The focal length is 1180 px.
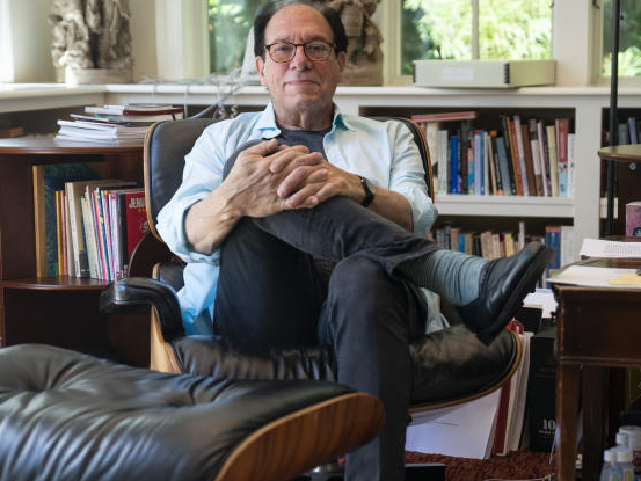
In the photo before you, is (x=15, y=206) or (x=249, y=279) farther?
(x=15, y=206)

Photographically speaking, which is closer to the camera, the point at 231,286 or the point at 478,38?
the point at 231,286

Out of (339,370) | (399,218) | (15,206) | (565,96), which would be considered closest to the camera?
(339,370)

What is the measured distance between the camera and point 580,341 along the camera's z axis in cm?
180

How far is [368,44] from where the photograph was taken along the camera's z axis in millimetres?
4052

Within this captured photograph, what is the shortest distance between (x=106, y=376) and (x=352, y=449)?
1.36ft

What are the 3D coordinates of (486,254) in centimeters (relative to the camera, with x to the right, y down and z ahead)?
(57, 5, 406)

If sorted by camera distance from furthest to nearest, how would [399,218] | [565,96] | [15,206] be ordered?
[565,96]
[15,206]
[399,218]

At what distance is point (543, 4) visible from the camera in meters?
4.13

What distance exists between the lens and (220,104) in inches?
148

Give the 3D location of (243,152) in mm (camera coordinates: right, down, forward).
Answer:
(-147, -169, 2288)

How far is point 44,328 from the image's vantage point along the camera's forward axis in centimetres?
303

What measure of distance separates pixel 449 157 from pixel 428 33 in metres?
0.53

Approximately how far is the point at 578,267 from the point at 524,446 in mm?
1024

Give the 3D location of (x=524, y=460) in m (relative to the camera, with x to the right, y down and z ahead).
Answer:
(0.49, 0.53, 2.79)

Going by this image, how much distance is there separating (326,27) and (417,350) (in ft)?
2.65

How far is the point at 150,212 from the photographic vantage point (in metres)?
2.64

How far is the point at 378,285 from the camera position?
6.65ft

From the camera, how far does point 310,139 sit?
264cm

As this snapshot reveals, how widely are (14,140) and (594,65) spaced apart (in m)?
2.05

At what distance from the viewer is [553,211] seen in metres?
3.91

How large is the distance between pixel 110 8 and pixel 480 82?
4.50ft

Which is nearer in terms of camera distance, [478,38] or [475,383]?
[475,383]
